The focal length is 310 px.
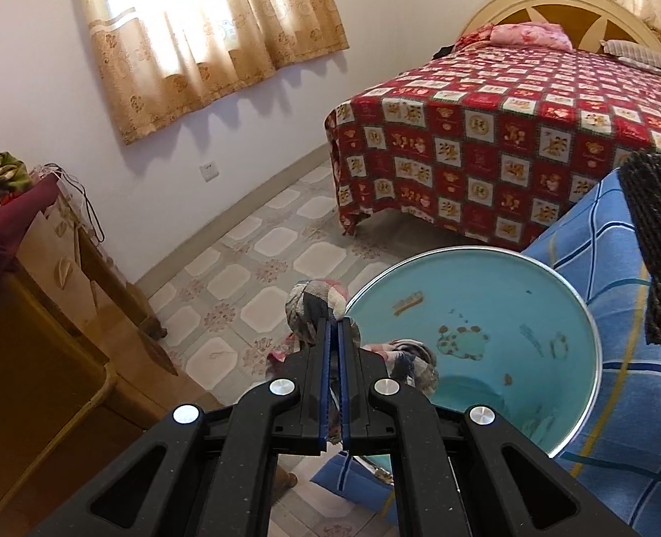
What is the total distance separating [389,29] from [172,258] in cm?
244.0

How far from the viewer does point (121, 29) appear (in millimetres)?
764

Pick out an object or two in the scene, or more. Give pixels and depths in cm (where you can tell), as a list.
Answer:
- teal bin (482,283): 28.9 cm
- wooden cabinet (9,323)
- strip (656,243)
- crumpled patterned rag (313,306): 13.0 cm
- red patterned cover (507,134): 59.4 cm

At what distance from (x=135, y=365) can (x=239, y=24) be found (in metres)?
1.582

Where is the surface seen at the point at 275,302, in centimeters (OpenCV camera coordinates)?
(-20.8, 13.1, 115.8)

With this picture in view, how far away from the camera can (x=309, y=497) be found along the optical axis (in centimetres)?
61.4

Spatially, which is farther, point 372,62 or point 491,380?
point 372,62

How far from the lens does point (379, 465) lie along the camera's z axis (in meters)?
0.162

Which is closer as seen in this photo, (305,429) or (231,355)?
(305,429)

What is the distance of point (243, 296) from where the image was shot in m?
1.233

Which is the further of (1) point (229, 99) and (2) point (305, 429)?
(1) point (229, 99)

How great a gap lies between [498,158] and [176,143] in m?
1.365

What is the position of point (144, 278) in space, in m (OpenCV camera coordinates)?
(-0.951, 0.061, 1.366)

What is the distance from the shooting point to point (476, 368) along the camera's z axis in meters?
0.366

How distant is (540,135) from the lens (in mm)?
530

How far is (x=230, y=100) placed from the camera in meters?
1.381

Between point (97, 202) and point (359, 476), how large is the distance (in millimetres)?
1426

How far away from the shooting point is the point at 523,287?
25.4cm
